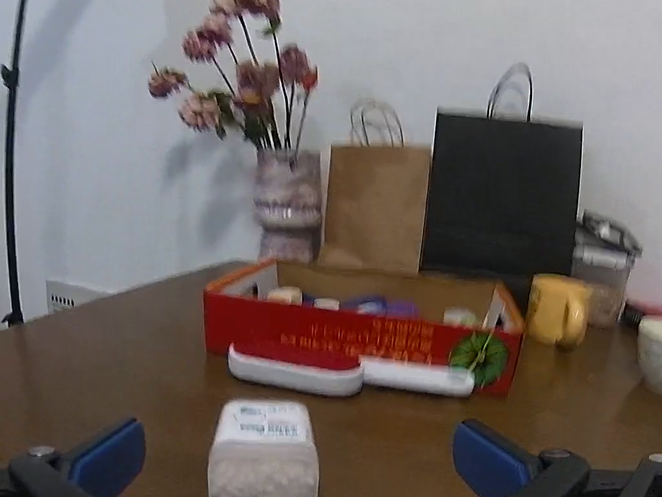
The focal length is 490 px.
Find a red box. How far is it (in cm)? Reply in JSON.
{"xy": [236, 313], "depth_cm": 49.5}
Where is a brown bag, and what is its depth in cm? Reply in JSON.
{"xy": [377, 184], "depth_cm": 85.4}
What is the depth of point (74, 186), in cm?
128.9
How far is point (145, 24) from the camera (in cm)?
106.2
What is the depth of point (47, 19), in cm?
122.0
